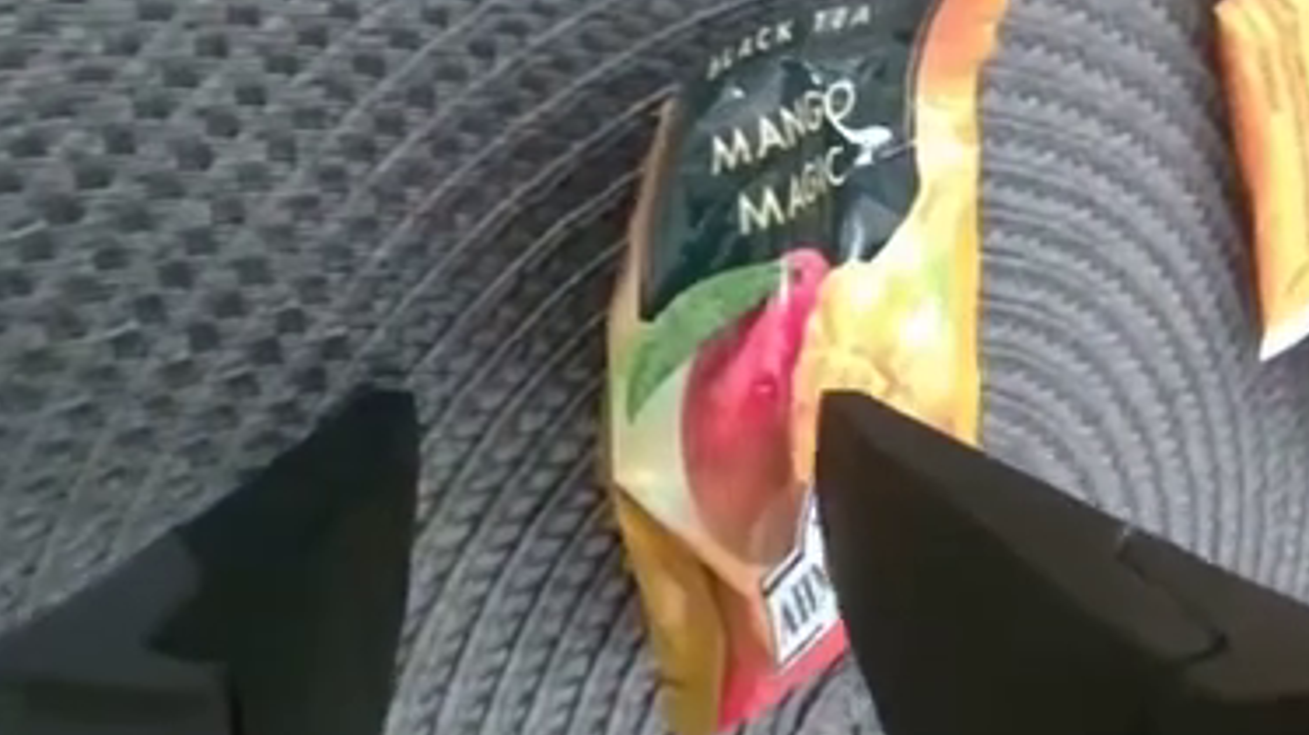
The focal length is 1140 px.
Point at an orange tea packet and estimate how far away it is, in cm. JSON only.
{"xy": [799, 281], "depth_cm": 9.8}
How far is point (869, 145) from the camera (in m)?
0.100
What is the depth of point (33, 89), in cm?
8.9
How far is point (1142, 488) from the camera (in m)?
0.163
